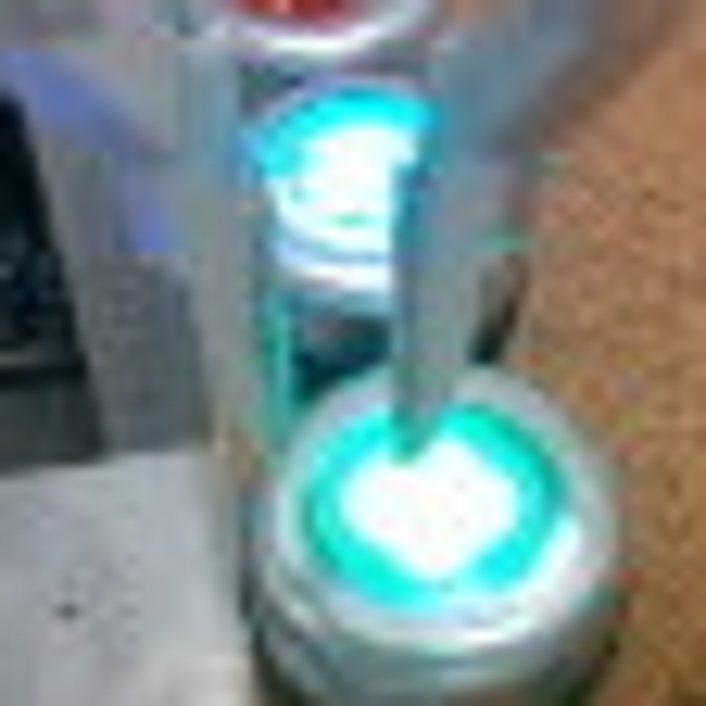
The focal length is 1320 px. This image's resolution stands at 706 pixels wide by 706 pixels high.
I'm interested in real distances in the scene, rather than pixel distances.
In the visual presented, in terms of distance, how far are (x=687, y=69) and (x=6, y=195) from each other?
1.54 metres

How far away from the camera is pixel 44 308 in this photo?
1.76m

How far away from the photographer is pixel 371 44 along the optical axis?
0.31 metres

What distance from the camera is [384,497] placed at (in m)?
0.23

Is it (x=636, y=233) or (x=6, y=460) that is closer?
(x=636, y=233)

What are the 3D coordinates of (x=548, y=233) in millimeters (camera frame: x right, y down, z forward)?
(47, -29, 322)

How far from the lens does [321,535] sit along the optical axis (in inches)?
8.83

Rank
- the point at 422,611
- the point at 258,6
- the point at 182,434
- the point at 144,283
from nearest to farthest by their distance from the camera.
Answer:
1. the point at 422,611
2. the point at 258,6
3. the point at 144,283
4. the point at 182,434

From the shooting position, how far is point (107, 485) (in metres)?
0.82

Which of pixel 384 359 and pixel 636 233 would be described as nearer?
pixel 384 359

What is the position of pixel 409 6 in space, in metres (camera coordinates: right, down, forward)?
(0.014, -0.083, 0.318)

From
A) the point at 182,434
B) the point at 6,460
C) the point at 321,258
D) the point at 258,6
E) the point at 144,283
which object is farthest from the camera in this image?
the point at 6,460

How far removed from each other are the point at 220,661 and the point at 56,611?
0.10 m

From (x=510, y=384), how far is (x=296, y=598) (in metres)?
0.06

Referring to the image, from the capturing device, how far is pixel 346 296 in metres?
0.26

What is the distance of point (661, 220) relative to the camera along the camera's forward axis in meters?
0.32

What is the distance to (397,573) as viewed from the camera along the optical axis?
0.22 m

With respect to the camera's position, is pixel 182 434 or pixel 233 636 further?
pixel 182 434

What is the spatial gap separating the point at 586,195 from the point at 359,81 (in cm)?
6.4

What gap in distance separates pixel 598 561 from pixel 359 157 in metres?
0.10

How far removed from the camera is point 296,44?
1.017 feet

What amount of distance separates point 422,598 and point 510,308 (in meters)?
0.09

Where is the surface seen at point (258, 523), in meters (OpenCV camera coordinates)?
(-0.017, 0.030, 0.232)
